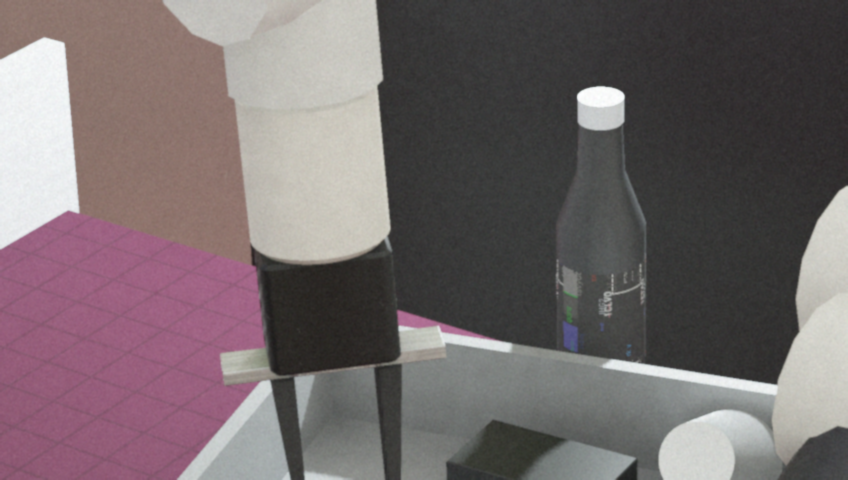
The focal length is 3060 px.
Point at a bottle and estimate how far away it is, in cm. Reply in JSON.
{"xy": [601, 242], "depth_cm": 202.1}
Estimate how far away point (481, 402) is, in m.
2.049
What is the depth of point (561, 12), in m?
2.361
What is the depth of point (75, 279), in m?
2.297
